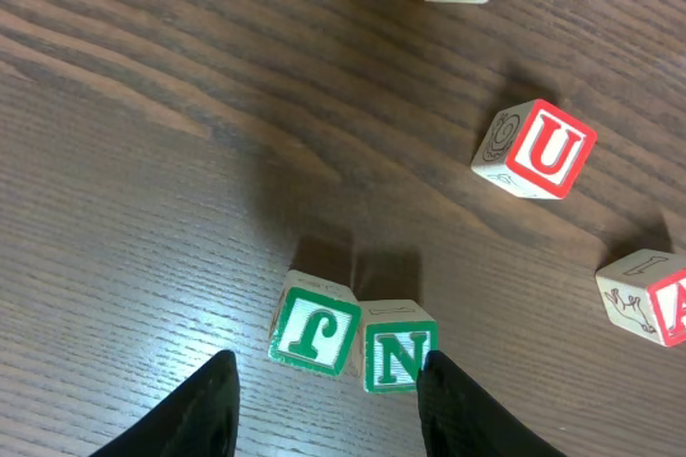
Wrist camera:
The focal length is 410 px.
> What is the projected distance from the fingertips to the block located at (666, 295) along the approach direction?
Approx. 7.2 cm.
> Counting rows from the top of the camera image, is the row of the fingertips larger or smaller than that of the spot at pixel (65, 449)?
Smaller.
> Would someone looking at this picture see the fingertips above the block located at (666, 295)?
No.
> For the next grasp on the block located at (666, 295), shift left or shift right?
Right.
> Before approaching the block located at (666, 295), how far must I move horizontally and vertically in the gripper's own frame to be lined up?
Right: 14.5 cm, down: 2.9 cm.
